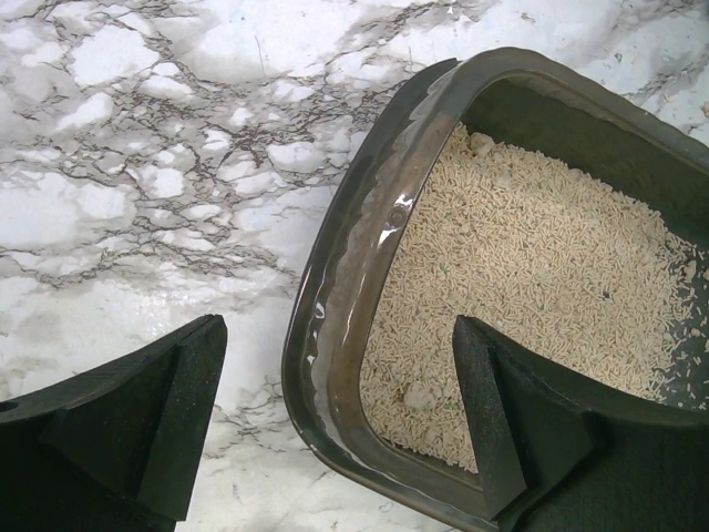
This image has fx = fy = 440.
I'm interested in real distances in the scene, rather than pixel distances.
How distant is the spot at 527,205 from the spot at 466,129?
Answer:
Just about 0.070 metres.
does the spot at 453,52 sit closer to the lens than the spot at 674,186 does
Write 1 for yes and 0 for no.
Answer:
0
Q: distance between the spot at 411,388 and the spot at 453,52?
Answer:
Close to 0.248 metres.
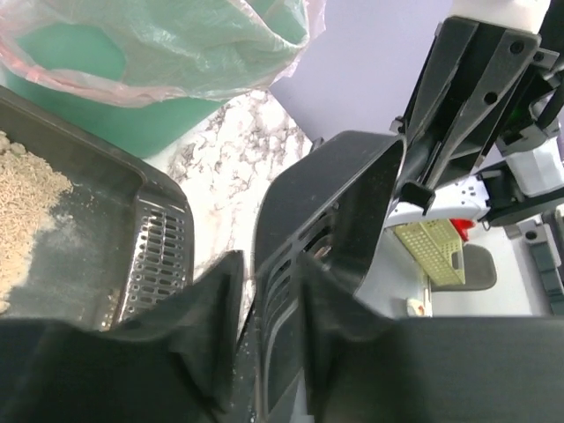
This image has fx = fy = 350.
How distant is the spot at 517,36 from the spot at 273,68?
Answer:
Just about 0.189 metres.
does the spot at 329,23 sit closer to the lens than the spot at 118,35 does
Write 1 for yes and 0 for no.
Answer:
0
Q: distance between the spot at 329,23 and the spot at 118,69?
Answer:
Close to 0.511 metres.
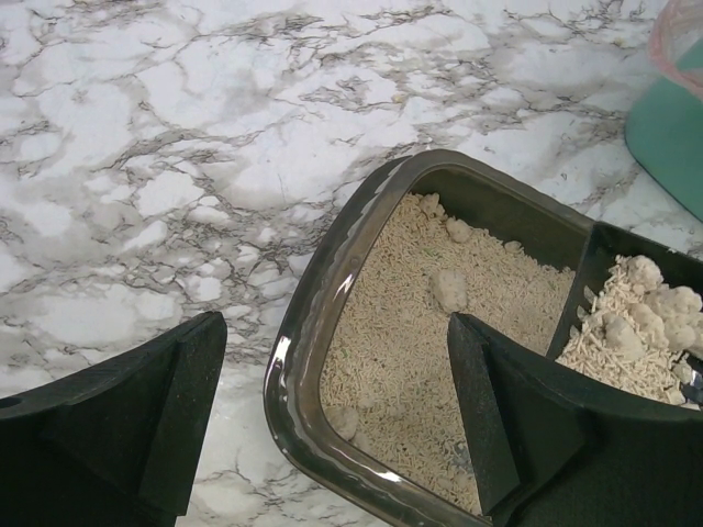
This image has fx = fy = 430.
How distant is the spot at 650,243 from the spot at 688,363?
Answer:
Just about 0.063 metres.
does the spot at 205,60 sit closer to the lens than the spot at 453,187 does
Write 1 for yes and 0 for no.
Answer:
0
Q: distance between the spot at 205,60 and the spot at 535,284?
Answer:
Close to 0.385 metres.
